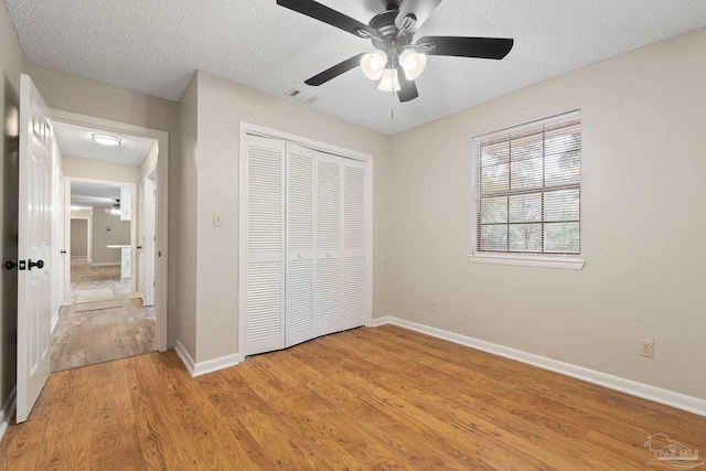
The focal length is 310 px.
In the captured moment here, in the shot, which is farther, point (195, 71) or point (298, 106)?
point (298, 106)

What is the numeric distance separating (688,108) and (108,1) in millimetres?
3801

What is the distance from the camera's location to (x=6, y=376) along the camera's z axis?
6.45 ft

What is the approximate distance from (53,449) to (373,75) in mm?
2734

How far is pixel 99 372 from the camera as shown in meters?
2.64

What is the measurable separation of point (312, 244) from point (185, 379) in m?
1.70

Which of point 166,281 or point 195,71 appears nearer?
point 195,71

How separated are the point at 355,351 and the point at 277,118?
2.48 meters

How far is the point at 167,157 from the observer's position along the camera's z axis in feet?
10.3

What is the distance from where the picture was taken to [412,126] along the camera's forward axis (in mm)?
3938

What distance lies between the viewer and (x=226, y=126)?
9.16 feet

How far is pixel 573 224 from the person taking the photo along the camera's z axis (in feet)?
8.86

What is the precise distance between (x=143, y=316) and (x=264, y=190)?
3.01 meters

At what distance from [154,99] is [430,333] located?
3.87 m

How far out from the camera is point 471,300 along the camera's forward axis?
10.9 ft

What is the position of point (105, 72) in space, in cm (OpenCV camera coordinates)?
(-210, -138, 265)

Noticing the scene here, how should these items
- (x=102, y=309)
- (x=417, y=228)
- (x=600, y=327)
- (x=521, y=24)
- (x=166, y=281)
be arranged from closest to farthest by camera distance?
(x=521, y=24) < (x=600, y=327) < (x=166, y=281) < (x=417, y=228) < (x=102, y=309)

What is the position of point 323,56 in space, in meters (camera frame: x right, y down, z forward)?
(-0.23, -1.40, 2.45)

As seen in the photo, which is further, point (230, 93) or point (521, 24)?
point (230, 93)

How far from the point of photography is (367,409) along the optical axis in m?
2.10

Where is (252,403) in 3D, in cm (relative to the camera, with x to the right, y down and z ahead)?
(-70, 116, 217)

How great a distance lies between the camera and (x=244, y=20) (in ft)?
6.71

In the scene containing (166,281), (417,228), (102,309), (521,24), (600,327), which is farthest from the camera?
(102,309)
